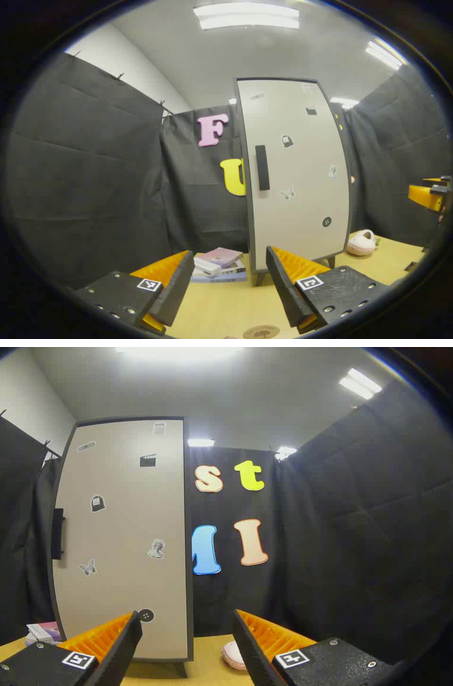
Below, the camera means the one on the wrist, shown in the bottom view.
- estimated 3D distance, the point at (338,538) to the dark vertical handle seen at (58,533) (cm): 101.1
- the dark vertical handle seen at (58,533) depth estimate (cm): 32.5
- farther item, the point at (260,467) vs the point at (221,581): point at (260,467)
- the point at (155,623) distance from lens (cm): 36.0
